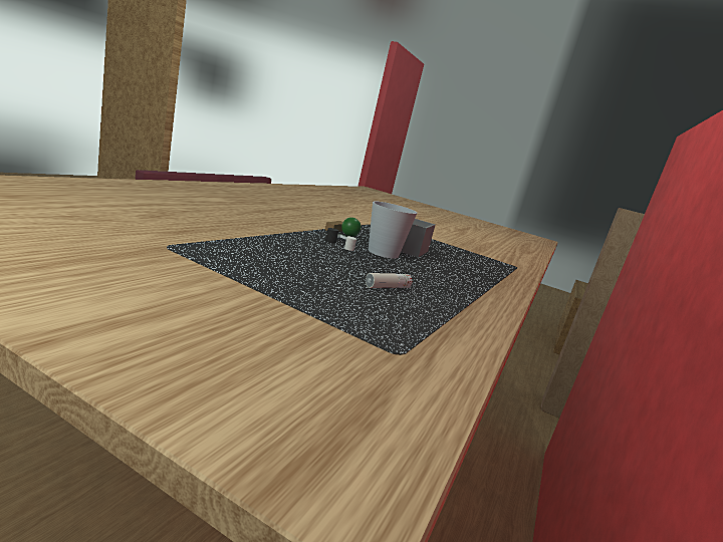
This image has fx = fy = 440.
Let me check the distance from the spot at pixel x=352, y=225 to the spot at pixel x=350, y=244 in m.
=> 0.101
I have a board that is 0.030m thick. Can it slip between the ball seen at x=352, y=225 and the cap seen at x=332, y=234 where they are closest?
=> Yes.
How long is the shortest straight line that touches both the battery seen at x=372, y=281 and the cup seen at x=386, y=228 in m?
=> 0.147
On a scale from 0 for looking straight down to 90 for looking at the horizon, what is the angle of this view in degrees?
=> 74
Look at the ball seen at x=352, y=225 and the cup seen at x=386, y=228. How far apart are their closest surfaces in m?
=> 0.052
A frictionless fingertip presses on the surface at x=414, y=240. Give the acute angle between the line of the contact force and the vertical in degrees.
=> 90
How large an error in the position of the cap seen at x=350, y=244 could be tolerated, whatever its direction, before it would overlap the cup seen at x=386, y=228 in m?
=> 0.030
